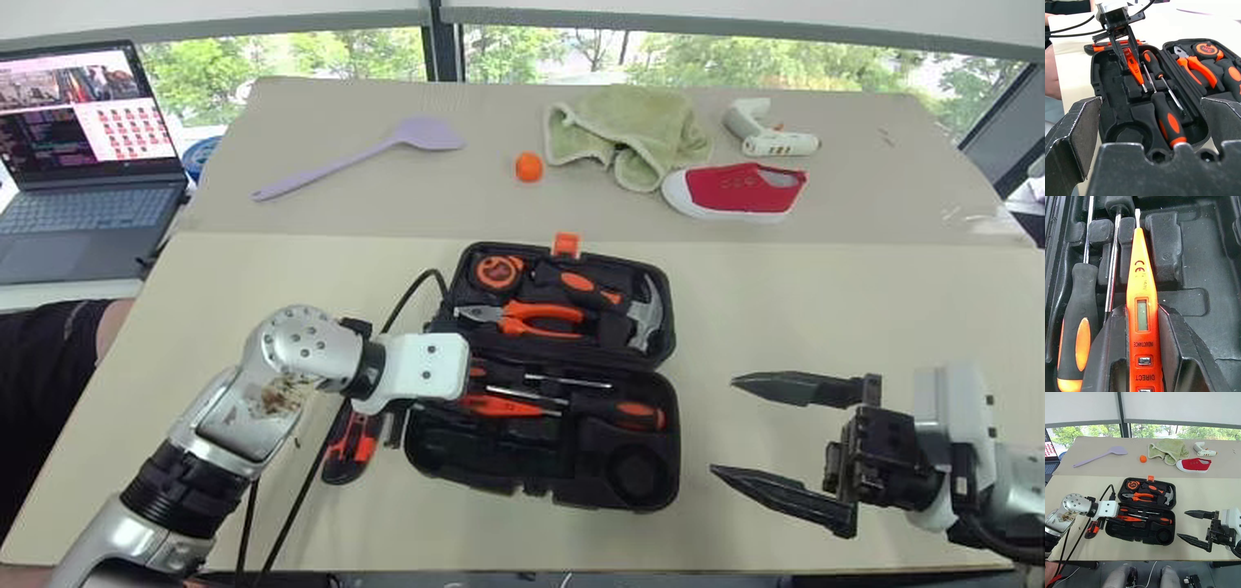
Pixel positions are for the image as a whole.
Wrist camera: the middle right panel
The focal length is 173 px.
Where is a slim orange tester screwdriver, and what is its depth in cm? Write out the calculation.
Pixel: (1142, 309)
Edges: (1126, 305), (1157, 304)
Size in pixels = √((1157 − 1126)² + (305 − 304)²) = 31 px
True size ≈ 1.7 cm
Distance from the camera = focal length × true size / size in pixels = 173 × 1.7 / 31 = 9.5 cm
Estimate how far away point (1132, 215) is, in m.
0.136
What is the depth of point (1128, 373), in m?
0.062
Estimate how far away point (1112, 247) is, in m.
0.123
